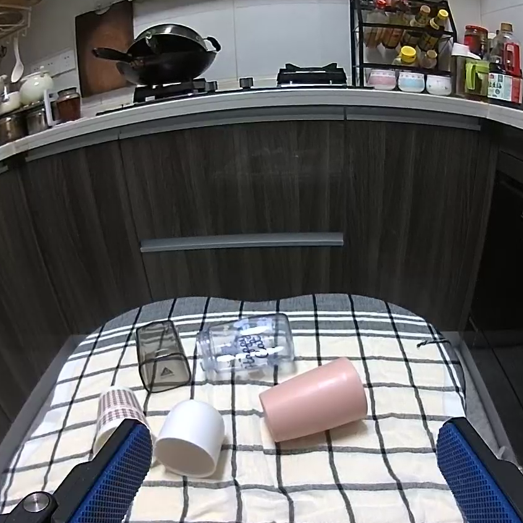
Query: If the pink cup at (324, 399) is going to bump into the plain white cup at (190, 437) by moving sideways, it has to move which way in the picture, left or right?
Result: left
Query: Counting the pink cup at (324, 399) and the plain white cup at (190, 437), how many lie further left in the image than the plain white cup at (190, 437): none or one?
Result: none
